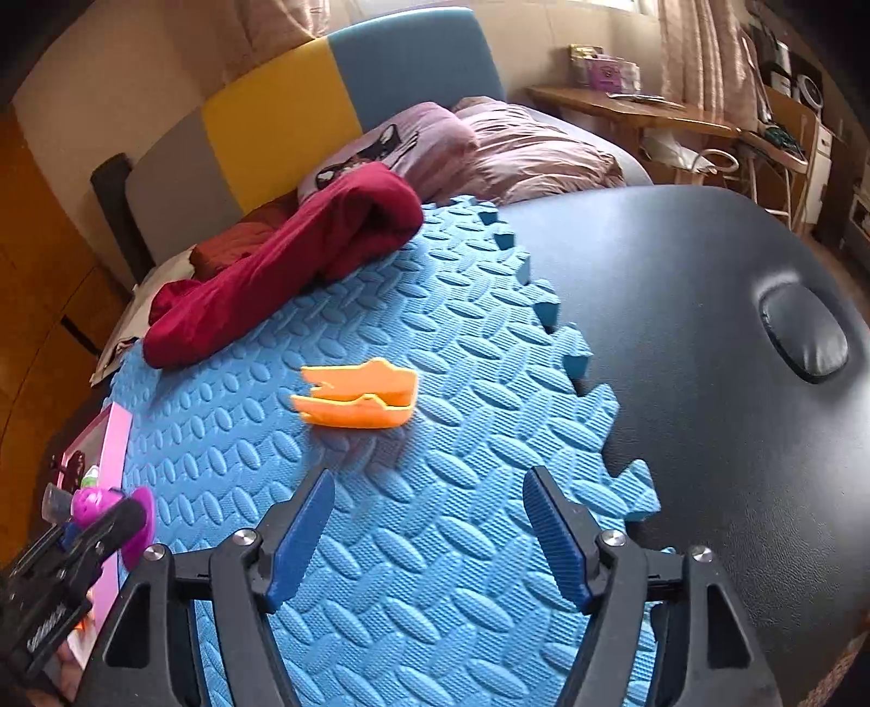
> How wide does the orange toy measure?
3 centimetres, roughly.
